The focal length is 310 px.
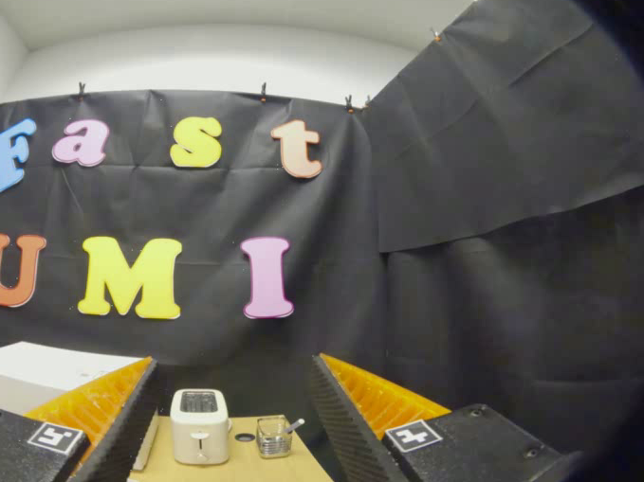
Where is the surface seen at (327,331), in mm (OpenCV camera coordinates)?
(37, 384, 1111)

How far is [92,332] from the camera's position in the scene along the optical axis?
76.6 centimetres

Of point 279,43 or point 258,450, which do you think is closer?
point 258,450

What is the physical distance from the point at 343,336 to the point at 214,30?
86.70 inches

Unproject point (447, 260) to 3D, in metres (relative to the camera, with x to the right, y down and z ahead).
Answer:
(0.416, 0.070, 0.939)

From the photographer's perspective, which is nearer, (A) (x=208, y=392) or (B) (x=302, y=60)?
(A) (x=208, y=392)

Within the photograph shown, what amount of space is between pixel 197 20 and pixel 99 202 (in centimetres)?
177.8

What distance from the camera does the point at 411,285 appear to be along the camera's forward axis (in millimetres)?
1079

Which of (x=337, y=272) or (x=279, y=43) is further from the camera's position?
(x=279, y=43)

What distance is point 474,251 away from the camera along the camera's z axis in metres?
0.838

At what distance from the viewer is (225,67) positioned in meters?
1.401

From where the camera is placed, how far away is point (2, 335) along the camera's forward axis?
1.880 ft

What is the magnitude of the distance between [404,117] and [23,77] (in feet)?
7.456

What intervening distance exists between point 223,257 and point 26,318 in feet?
2.605

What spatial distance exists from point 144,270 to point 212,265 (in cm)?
24.4

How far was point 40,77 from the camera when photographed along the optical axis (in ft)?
3.294

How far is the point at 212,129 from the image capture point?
43.99 inches

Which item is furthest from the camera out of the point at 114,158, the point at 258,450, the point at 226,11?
the point at 226,11

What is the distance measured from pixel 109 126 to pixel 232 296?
0.928 metres

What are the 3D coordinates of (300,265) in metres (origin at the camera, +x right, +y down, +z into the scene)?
(-0.079, 0.102, 1.119)

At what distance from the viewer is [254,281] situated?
3.430 ft

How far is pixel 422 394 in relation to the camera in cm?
90.7

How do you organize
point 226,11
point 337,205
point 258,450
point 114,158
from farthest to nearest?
point 226,11 > point 337,205 > point 114,158 > point 258,450
